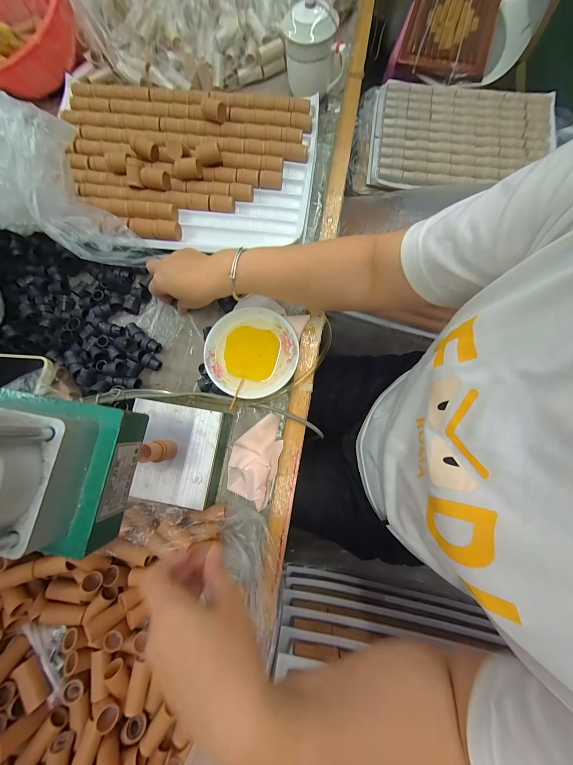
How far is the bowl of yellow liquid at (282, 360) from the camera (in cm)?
39.9
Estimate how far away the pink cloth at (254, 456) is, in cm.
37.4
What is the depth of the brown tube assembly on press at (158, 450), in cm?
32.1
